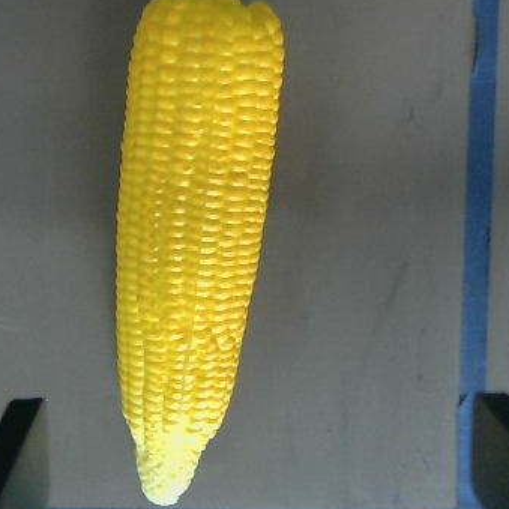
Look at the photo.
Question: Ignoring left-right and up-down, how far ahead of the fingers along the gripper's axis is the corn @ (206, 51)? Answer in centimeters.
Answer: 6.1cm

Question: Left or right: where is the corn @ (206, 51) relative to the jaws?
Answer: left

